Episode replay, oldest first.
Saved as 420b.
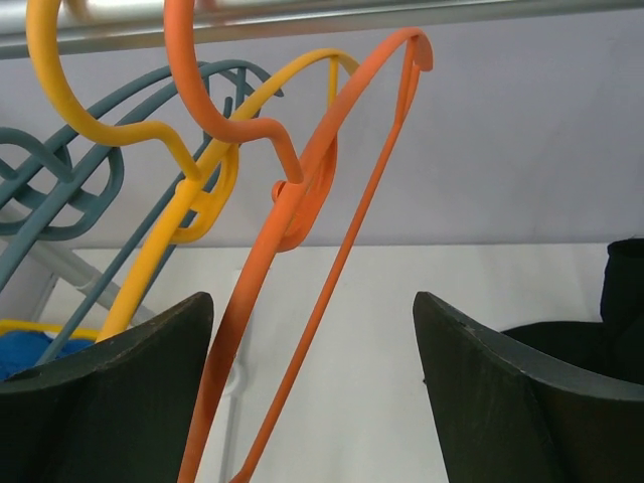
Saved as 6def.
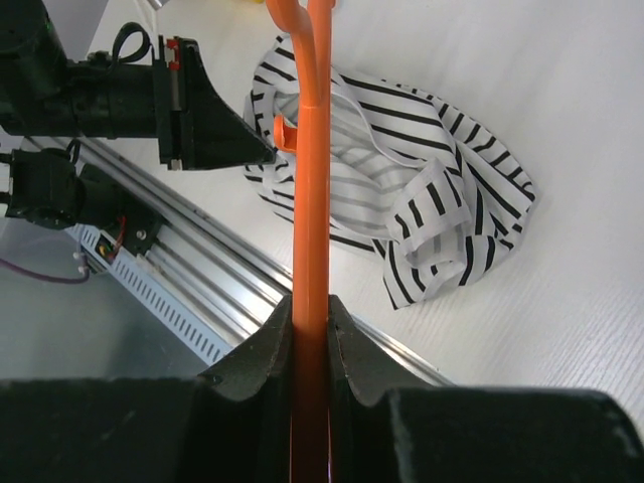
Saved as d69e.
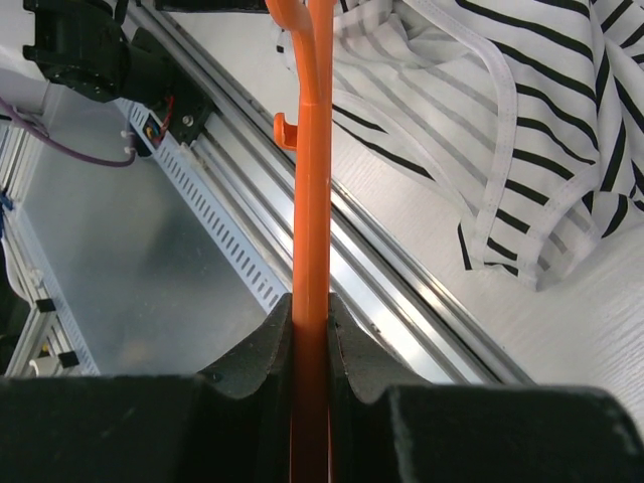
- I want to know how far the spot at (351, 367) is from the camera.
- ~3.2 inches
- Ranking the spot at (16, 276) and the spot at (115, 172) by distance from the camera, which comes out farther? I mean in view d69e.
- the spot at (16, 276)
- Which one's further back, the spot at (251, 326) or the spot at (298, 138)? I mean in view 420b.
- the spot at (251, 326)
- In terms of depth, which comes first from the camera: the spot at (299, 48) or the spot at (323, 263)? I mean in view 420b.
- the spot at (299, 48)
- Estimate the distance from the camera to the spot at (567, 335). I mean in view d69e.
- ~10.5 inches
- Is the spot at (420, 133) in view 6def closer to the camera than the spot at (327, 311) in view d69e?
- no
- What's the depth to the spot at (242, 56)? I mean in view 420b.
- ~16.7 inches
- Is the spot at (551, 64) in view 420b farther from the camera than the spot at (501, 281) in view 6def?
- yes
